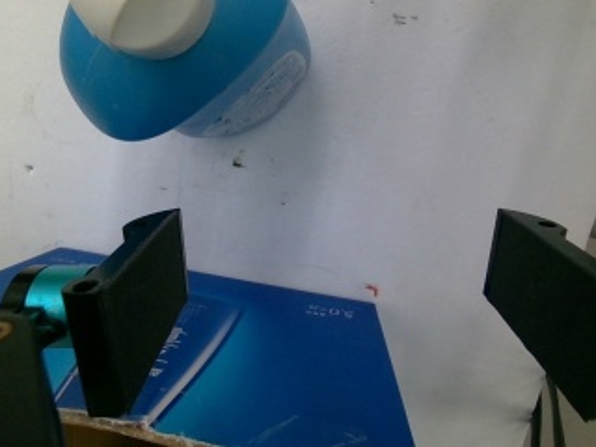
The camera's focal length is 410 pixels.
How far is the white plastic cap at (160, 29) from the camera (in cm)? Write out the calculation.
True size ≈ 2.7 cm
Opposite edges: (90, 29), (203, 29)
Size in pixels = 203 - 90 = 113 px
Depth = focal length * true size / size in pixels = 410 * 2.7 / 113 = 9.8 cm
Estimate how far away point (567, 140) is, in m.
0.275
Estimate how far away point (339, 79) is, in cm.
27.3
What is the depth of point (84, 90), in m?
0.126
